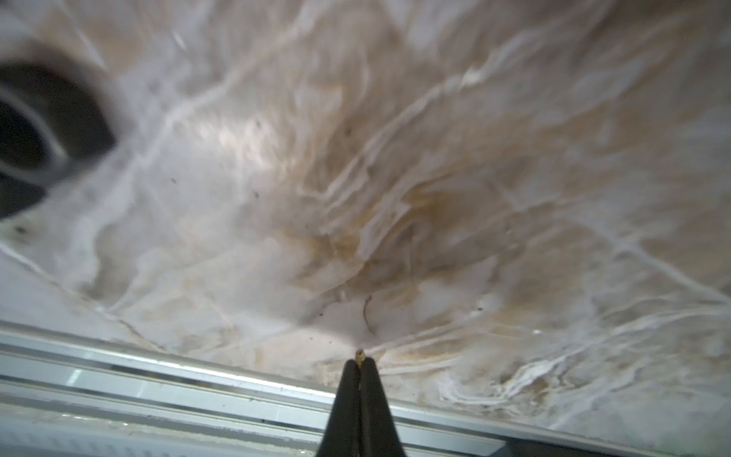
Which of these is closer to the viewer: the spot at (339, 406) or the spot at (559, 395)? Answer: The spot at (339, 406)
Is it the case that the spot at (232, 117) is closer to the camera than the spot at (504, 410)? True or false? Answer: True
Tell me how far it is between the spot at (354, 57) and the spot at (559, 395). Roughly is fine. Answer: 16 cm
Say the depth of the spot at (354, 57). Roughly is fine. Answer: 5 cm
